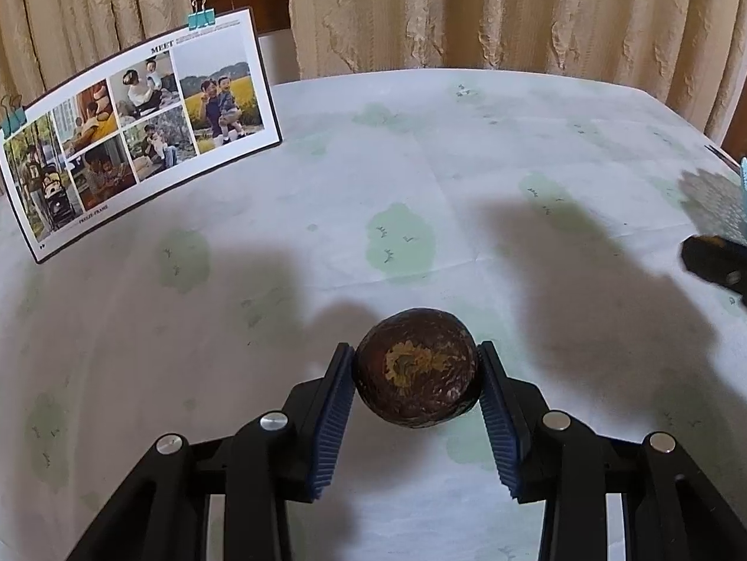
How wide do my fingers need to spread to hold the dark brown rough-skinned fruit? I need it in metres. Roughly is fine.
0.04

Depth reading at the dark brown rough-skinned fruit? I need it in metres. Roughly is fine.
0.11

